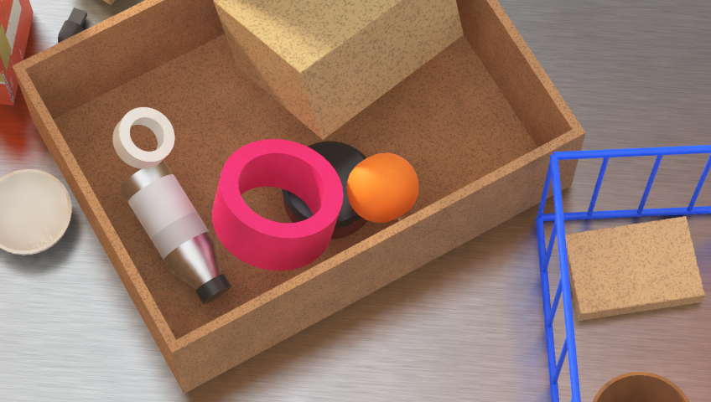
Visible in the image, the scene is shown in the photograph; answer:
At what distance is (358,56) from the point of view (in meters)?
1.682

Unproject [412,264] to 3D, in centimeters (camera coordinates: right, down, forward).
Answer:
(5.0, 5.6, 174.4)

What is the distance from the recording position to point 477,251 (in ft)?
5.803

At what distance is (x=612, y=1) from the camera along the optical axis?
1.862 meters

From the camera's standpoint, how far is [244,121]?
1813 millimetres

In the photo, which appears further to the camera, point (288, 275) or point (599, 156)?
point (288, 275)

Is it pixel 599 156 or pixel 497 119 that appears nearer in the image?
pixel 599 156

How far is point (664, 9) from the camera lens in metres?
1.859

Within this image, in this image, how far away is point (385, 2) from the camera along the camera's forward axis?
1678 mm

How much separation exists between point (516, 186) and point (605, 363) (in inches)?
6.99

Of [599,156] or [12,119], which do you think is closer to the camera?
[599,156]

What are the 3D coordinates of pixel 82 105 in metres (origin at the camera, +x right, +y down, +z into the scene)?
(-0.253, -0.089, 1.820)

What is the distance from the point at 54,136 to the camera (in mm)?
1680

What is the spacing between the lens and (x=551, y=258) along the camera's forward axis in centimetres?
176.6

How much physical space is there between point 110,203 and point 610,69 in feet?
1.580

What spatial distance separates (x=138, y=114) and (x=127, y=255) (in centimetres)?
14.6

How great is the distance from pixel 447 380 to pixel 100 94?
42.0 cm

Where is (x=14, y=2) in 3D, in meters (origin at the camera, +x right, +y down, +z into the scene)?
(-0.309, -0.180, 1.777)

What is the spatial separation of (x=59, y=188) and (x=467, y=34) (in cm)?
40.4

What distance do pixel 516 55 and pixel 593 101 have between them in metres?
0.130

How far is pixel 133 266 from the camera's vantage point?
5.368 feet
